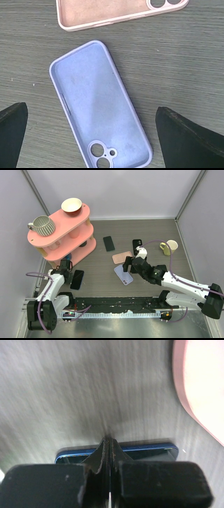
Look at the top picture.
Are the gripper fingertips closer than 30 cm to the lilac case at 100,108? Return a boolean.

true

